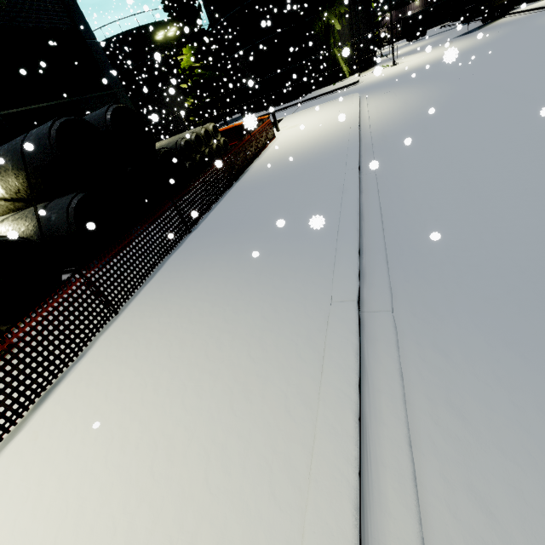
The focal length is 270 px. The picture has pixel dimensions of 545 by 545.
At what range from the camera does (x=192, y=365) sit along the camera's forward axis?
3.52 meters

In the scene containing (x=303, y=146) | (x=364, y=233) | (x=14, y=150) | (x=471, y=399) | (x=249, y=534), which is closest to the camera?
(x=249, y=534)

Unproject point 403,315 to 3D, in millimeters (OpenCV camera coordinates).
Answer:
(1638, 539, 3414)

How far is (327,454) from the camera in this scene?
2221 millimetres

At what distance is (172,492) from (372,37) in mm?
42093

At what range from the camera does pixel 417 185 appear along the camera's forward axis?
599cm

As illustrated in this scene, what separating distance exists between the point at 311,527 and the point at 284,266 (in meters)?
3.31

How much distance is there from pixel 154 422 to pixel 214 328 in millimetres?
1355

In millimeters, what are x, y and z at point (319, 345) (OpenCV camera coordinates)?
(546, 841, 3146)

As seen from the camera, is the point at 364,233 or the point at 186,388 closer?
the point at 186,388

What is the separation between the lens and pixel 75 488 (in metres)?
2.72

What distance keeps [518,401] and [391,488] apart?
135 cm

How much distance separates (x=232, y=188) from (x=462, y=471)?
9148mm

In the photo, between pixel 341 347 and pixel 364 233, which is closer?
pixel 341 347

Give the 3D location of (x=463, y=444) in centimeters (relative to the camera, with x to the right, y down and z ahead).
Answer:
(157, 141, 223)

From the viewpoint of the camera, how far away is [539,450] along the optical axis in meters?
2.07

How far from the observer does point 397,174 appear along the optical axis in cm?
675

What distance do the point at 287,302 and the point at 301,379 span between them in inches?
49.1

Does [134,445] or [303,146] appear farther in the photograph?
[303,146]

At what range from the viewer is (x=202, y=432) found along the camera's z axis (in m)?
2.76

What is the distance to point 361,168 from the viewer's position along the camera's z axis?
768 cm

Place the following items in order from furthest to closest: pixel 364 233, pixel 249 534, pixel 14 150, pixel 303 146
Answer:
pixel 303 146 → pixel 14 150 → pixel 364 233 → pixel 249 534

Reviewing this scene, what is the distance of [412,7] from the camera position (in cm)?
6350
